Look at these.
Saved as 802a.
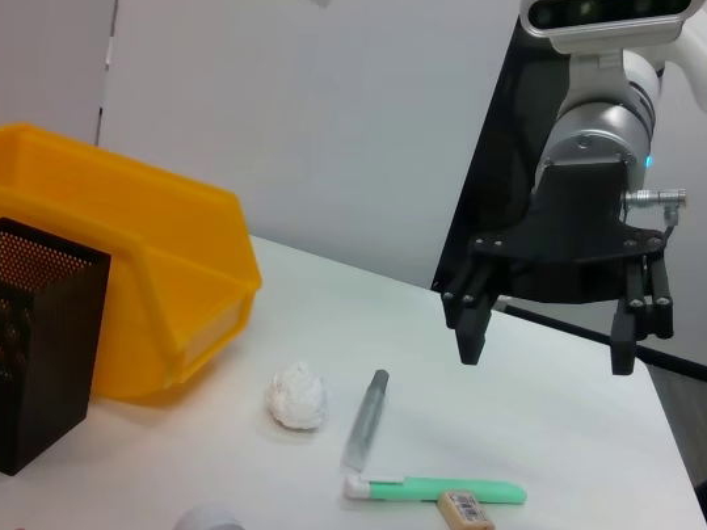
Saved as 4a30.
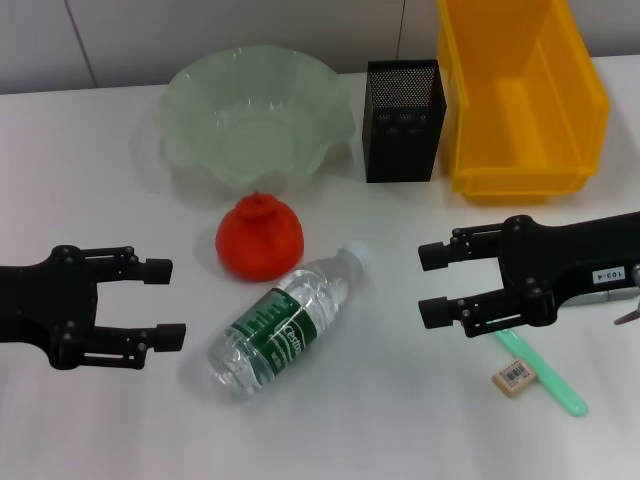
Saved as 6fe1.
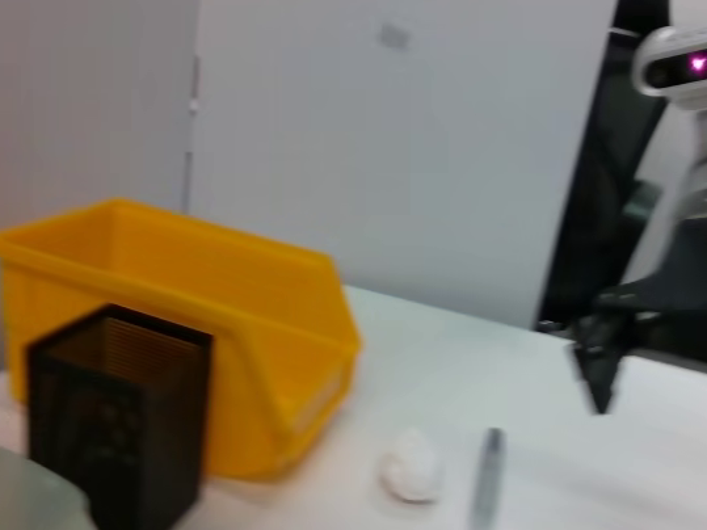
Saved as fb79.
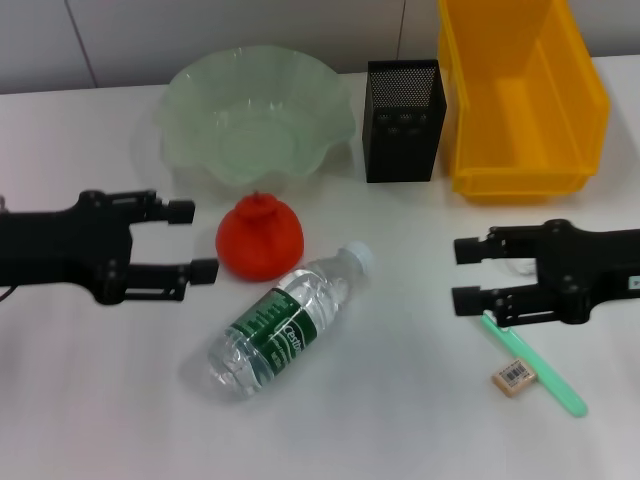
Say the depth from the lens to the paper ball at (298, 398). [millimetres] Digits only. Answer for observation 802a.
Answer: 525
